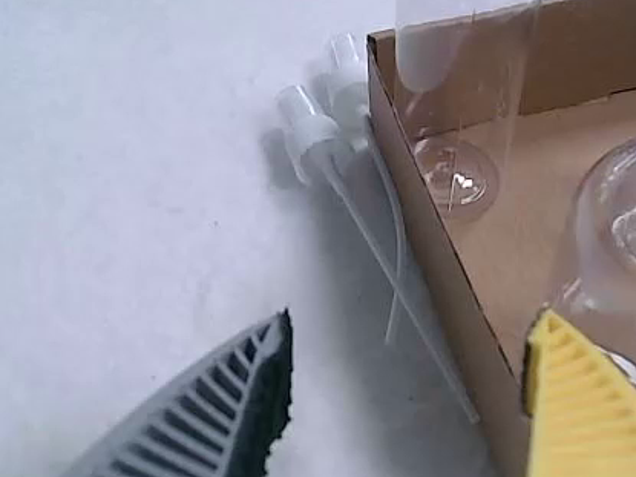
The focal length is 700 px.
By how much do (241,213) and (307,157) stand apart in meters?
0.03

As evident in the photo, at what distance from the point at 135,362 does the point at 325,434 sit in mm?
63

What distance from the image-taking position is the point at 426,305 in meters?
0.22

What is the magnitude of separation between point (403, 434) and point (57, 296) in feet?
0.40

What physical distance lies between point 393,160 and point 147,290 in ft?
0.30

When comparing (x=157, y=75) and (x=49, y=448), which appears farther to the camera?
(x=157, y=75)

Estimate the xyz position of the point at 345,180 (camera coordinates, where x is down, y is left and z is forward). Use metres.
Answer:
(-0.021, -0.010, 0.252)

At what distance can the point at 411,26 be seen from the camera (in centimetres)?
19.2

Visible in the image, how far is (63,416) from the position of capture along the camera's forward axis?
21.4 centimetres

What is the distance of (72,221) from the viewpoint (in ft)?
0.82

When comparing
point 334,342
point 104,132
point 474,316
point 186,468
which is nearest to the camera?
point 186,468

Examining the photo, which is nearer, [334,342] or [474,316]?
[474,316]

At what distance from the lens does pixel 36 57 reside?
298mm

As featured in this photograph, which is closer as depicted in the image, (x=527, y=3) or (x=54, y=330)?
(x=527, y=3)

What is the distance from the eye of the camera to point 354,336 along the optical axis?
224 millimetres

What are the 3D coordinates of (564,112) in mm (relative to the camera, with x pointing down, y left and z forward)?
(-48, -95, 263)

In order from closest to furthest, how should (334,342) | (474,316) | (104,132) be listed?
1. (474,316)
2. (334,342)
3. (104,132)

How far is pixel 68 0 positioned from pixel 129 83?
6.6cm

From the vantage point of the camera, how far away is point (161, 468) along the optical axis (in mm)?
88

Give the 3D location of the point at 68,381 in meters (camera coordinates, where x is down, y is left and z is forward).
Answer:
(0.043, 0.076, 0.219)

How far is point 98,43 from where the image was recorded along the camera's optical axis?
0.30m

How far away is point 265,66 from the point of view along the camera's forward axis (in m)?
0.29

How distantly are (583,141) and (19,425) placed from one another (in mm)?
212
